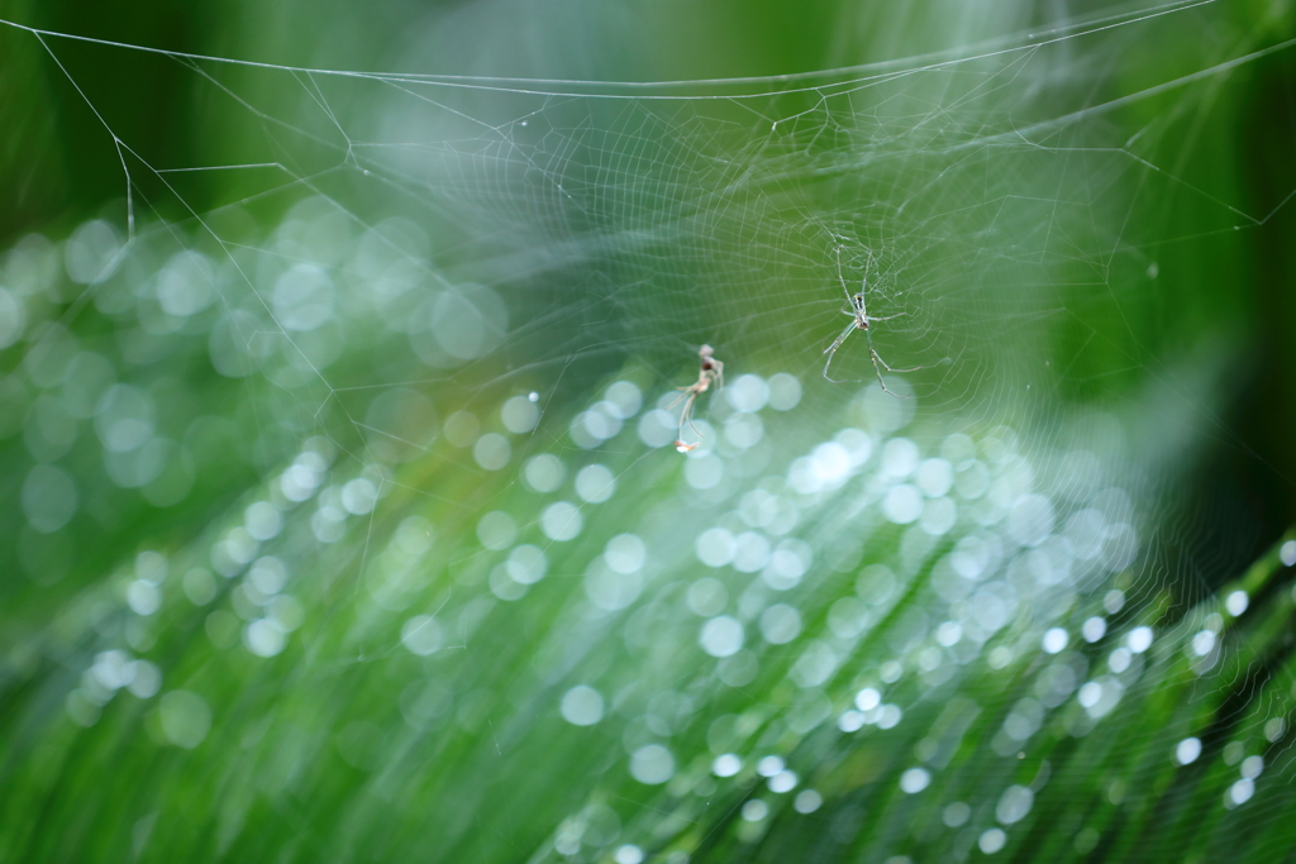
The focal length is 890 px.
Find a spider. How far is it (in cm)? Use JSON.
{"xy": [861, 325], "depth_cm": 12.3}
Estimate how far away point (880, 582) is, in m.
0.09
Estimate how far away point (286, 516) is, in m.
0.09
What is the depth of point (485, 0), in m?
0.16
